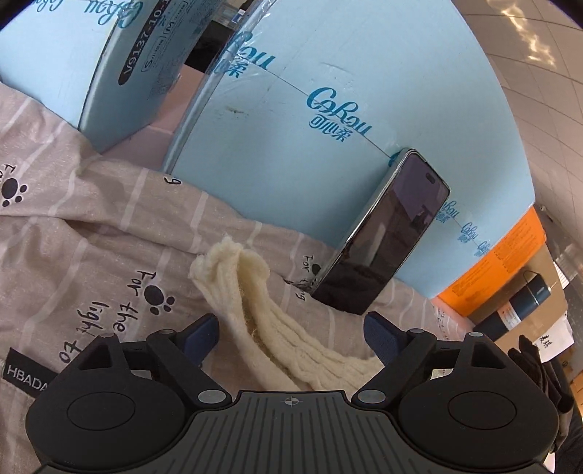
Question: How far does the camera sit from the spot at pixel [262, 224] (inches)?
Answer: 8.4 inches

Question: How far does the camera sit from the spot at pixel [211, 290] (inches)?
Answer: 5.3 inches

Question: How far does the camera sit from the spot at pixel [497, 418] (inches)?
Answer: 1.6 inches

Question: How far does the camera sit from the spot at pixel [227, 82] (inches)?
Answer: 5.4 inches

